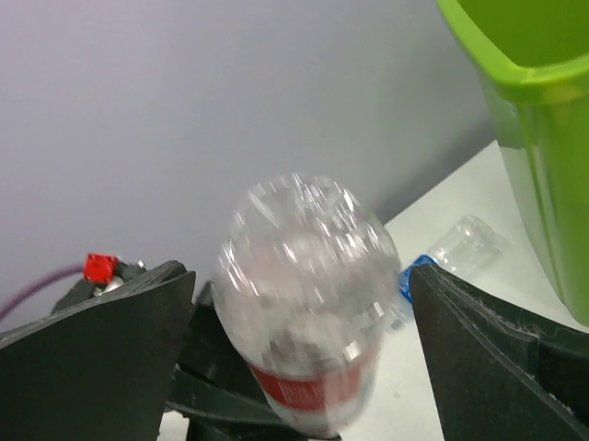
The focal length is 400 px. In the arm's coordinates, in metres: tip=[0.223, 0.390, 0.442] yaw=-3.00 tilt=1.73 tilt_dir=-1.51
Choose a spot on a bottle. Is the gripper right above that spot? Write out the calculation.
Bottle: at (309, 264)
Spot straight below the gripper: (300, 268)
Offset right in the picture ≈ 0.014 m
Offset up in the picture ≈ -0.021 m
Picture right, in the arm's axes = (cos(yaw), sin(yaw)) = (cos(-3.00), sin(-3.00)) = (-0.990, -0.141)
Picture up, in the arm's axes = (-sin(yaw), cos(yaw)) = (0.141, -0.990)
Move = offset right × picture right + offset up × picture up = 0.014 × (-0.990, -0.141) + (-0.021) × (0.141, -0.990) = (-0.017, 0.019) m
New position = tip + move = (0.223, 0.390) + (-0.017, 0.019) = (0.206, 0.409) m
Length of the move = √((-0.017)² + 0.019²) = 0.025 m
Lined up (within 0.02 m)? 0.025 ≥ 0.02, so no
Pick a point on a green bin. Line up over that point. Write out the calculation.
Green bin: at (588, 63)
Spot straight below the gripper: (300, 268)
Offset right in the picture ≈ 0.169 m
Offset up in the picture ≈ 0.146 m
Picture right, in the arm's axes = (cos(yaw), sin(yaw)) = (cos(-3.00), sin(-3.00)) = (-0.990, -0.141)
Picture up, in the arm's axes = (-sin(yaw), cos(yaw)) = (0.141, -0.990)
Move = offset right × picture right + offset up × picture up = 0.169 × (-0.990, -0.141) + 0.146 × (0.141, -0.990) = (-0.147, -0.168) m
New position = tip + move = (0.223, 0.390) + (-0.147, -0.168) = (0.076, 0.222) m
Length of the move = √((-0.147)² + (-0.168)²) = 0.223 m
Lined up before the move (within 0.02 m)? 0.223 ≥ 0.02, so no
